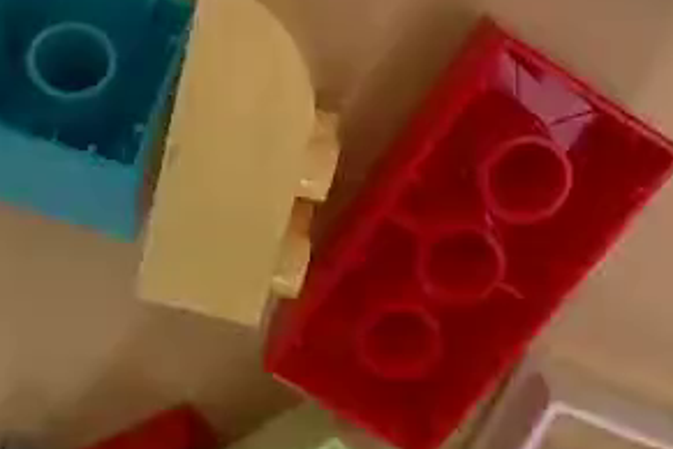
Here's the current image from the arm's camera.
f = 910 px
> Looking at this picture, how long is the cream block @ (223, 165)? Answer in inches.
Around 1.8 in
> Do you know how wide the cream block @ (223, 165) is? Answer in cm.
Around 2.4 cm
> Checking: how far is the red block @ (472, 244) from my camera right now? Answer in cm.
Around 14.2 cm
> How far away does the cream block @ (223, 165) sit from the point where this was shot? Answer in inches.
Around 5.1 in
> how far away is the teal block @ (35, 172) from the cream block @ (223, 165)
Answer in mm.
Around 30 mm
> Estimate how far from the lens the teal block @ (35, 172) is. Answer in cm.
Around 13.9 cm
